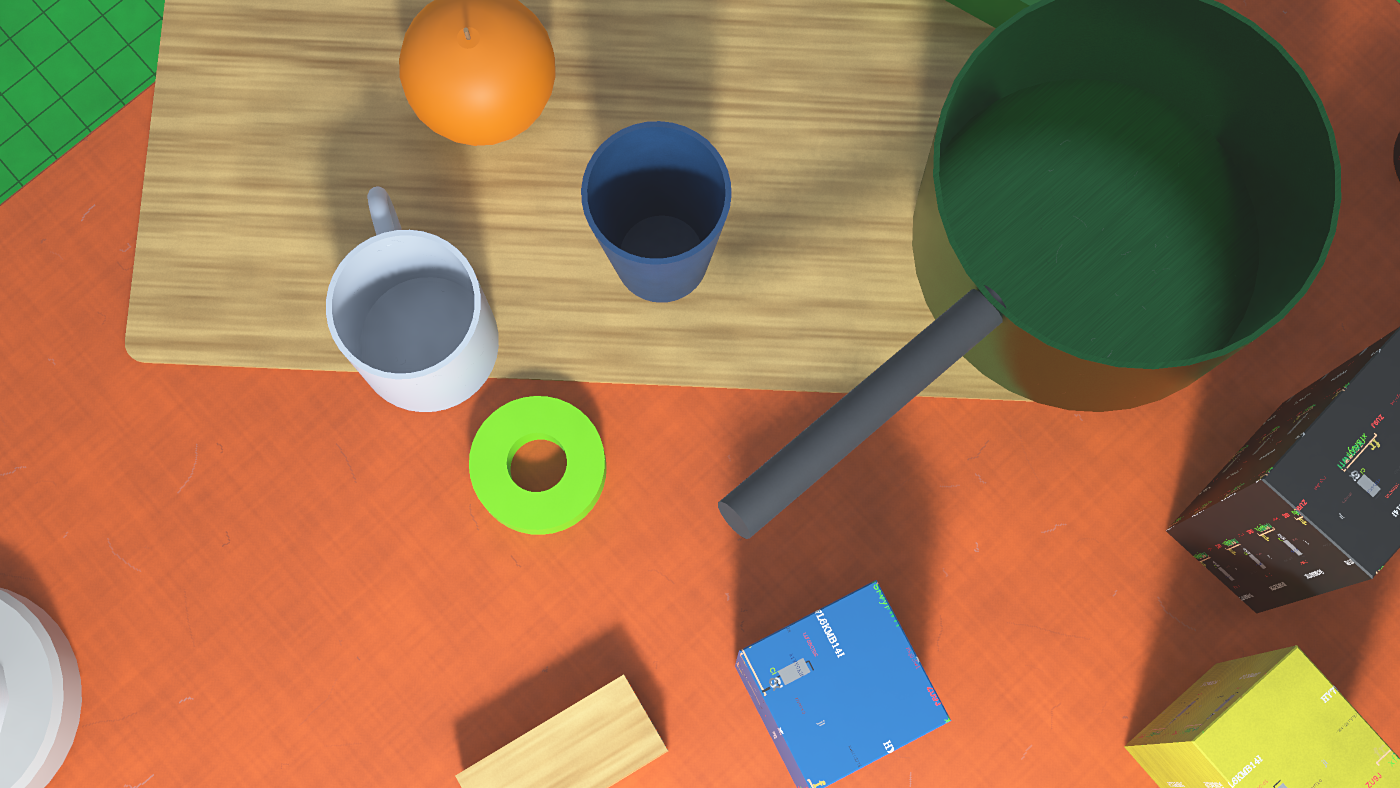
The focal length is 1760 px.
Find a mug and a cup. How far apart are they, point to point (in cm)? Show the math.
Mug: pixel (411, 315), depth ≈ 96.3 cm
Cup: pixel (657, 206), depth ≈ 96.3 cm
Difference across the image ≈ 14.7 cm
Depth difference = 96.3 - 96.3 = 0.0 cm
Total distance = sqrt(difference across the image^2 + depth difference^2) = sqrt(14.7^2 + 0.0^2) = 14.7 cm
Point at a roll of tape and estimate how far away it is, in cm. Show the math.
Location: (522, 430)
Edge pixels: (507, 403), (568, 526)
Span in pixels = sqrt((568 - 507)^2 + (526 - 403)^2) = 137 px
Real span ≈ 7.4 cm
Distance = focal length * real span / span in pixels = 1760 * 7.4 / 137 = 95.1 cm
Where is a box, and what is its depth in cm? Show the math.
Location: (840, 688)
Edge pixels: (766, 727), (913, 651)
Span in pixels = sqrt((913 - 766)^2 + (727 - 651)^2) = 165 px
Real span ≈ 7.7 cm
Distance = focal length * real span / span in pixels = 1760 * 7.7 / 165 = 82.1 cm
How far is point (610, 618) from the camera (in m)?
0.934
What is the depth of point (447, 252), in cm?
90.2
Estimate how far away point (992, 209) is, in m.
0.976
